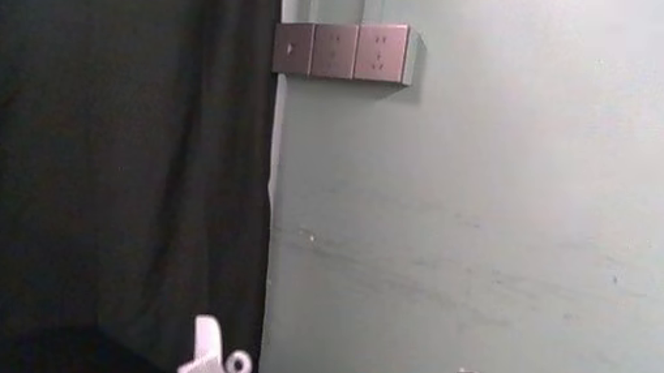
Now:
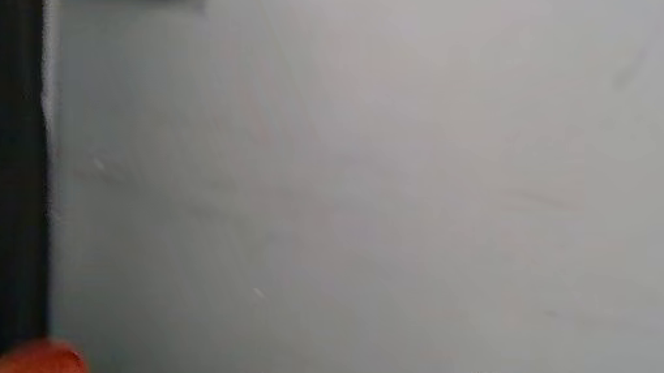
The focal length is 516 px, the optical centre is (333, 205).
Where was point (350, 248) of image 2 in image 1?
[564, 334]
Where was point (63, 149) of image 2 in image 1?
[280, 223]
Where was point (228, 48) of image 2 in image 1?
[441, 137]
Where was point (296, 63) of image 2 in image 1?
[510, 150]
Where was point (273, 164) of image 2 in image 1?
[483, 246]
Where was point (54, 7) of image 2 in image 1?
[281, 101]
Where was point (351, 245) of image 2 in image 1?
[566, 331]
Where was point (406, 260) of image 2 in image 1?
[629, 351]
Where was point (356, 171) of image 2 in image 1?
[573, 257]
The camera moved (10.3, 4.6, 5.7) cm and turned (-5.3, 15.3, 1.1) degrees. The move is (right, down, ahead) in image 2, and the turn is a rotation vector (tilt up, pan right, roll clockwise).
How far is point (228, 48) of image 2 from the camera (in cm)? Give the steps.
Same point in image 1: (441, 137)
Lens distortion: small
With the camera's turn undone = (441, 137) rotated by (5.3, -15.3, -1.1) degrees = (300, 88)
Parallax in x = 300 - 228 = 72 px
Pixels from centre = 300 - 333 = -33 px
Depth = (focal length * move right - pixels from centre * move ahead) / parallax = (516 * 10.3 - (-33) * 5.7) / 72 = (5314.8 - (-188.1)) / 72 = 5502.9 / 72 = 76.4 cm
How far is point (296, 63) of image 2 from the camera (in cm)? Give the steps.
Same point in image 1: (510, 150)
Lens distortion: small
With the camera's turn undone = (510, 150) rotated by (5.3, -15.3, -1.1) degrees = (366, 103)
Parallax in x = 366 - 296 = 70 px
Pixels from centre = 366 - 333 = 33 px
Depth = (focal length * move right - pixels from centre * move ahead) / parallax = (516 * 10.3 - 33 * 5.7) / 70 = (5314.8 - 188.1) / 70 = 5126.7 / 70 = 73.2 cm
